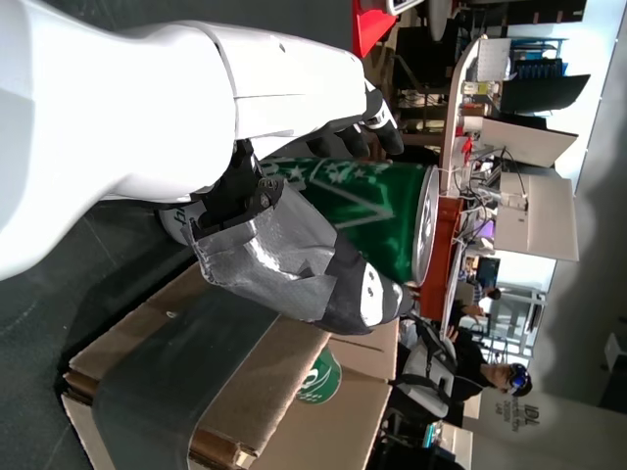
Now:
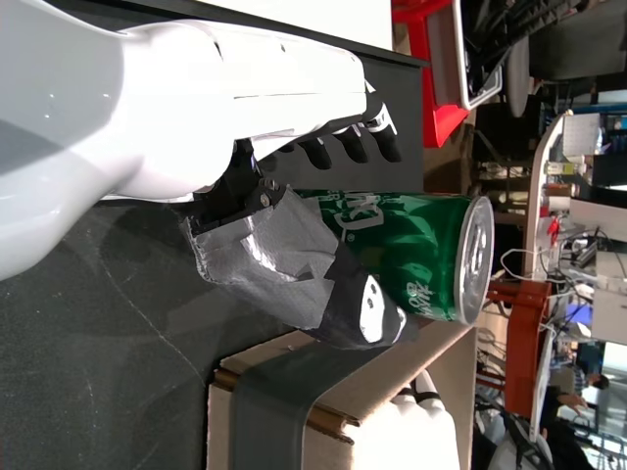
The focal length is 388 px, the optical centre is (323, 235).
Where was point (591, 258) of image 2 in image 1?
[496, 178]
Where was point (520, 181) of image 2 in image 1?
[436, 110]
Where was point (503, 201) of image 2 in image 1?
[420, 129]
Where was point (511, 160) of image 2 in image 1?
[429, 87]
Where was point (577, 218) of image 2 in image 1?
[487, 139]
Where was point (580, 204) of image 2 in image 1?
[491, 123]
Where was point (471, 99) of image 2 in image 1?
[396, 5]
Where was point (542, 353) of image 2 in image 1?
[453, 264]
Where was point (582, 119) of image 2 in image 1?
[495, 44]
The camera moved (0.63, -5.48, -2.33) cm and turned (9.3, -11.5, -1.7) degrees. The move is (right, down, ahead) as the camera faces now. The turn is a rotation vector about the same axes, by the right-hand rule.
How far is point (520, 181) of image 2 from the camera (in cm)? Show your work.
Match in image 1: (436, 110)
Lens distortion: small
With the camera's turn undone = (436, 110) rotated by (-9.3, 11.5, 1.7) degrees = (524, 174)
Disparity in y = 174 - 181 = -7 px, too small to triangulate
Depth by eye ≈ 279.8 cm
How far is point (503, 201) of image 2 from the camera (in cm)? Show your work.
Match in image 1: (420, 129)
Lens distortion: small
With the camera's turn undone = (420, 129) rotated by (-9.3, 11.5, 1.7) degrees = (506, 193)
Disparity in y = 193 - 201 = -8 px, too small to triangulate
Depth by eye ≈ 284.1 cm
